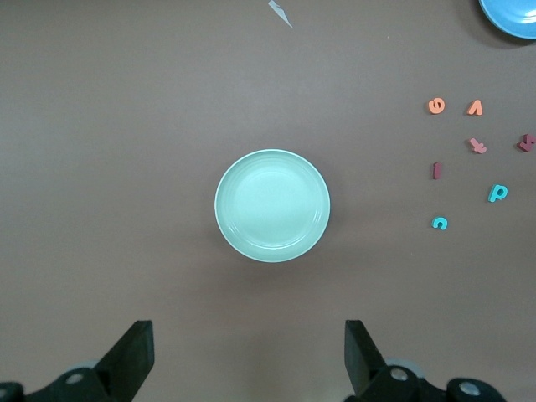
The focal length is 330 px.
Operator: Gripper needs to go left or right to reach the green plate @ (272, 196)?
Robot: Right.
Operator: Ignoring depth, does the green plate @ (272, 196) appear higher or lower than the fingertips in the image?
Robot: Higher.
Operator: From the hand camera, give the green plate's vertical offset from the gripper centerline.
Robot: Up 4.1cm.
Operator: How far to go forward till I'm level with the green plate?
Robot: Approximately 41.2cm.
